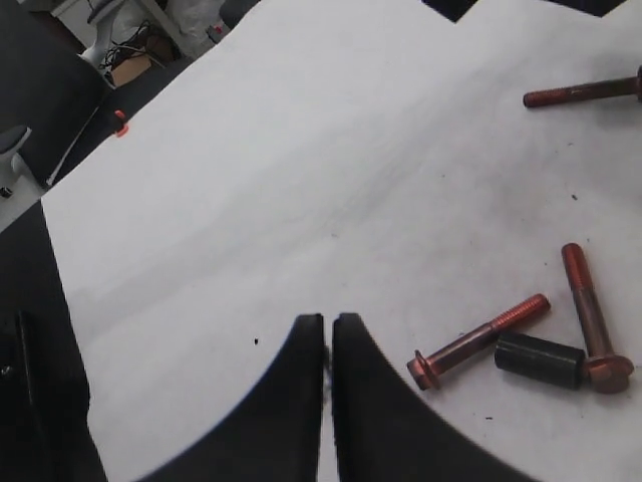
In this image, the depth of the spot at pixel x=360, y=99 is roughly 40.4 cm.
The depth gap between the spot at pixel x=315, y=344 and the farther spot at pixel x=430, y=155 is 23.0 cm.
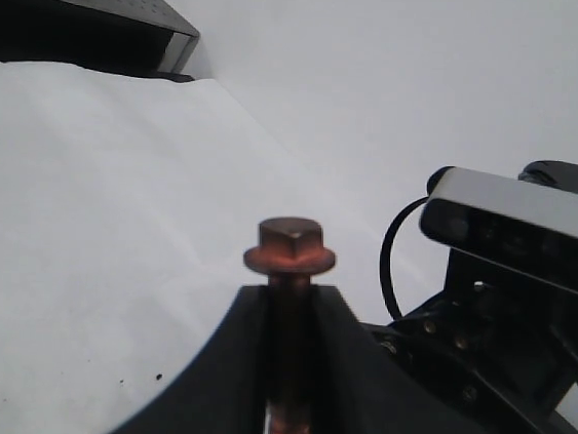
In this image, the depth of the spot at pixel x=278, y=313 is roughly 10.7 cm.
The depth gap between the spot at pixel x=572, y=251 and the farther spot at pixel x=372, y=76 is 56.2 cm.
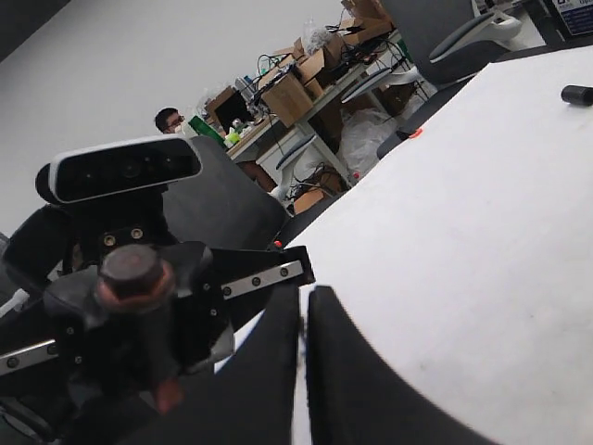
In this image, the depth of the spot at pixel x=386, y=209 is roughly 54.8 cm.
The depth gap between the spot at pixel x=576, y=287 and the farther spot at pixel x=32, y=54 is 271.9 cm.
